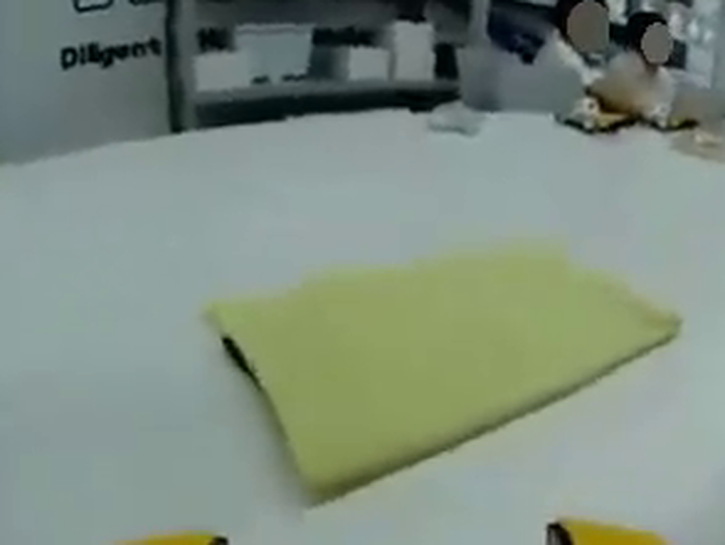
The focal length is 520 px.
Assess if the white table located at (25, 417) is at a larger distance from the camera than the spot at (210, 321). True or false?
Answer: False
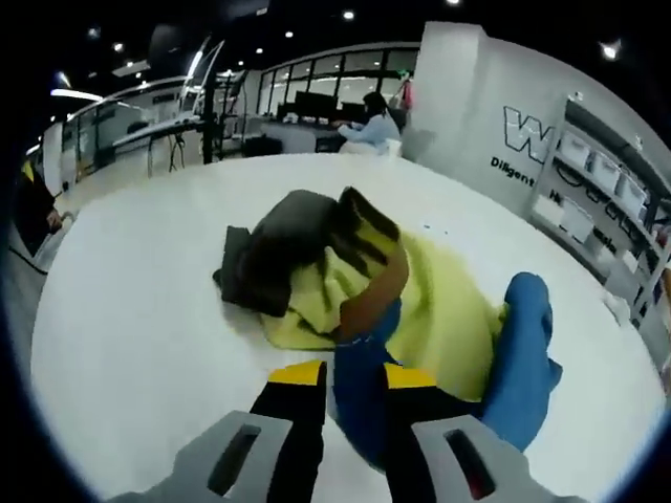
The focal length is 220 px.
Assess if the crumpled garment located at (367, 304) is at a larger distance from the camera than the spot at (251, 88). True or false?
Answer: False
